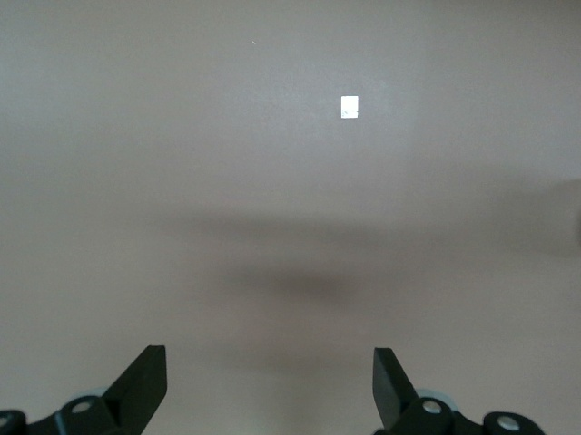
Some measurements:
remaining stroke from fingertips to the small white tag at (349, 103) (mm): 354
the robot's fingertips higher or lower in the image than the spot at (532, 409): higher
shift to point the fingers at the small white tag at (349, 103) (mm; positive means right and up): [+90, +200]
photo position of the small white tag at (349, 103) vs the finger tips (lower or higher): higher
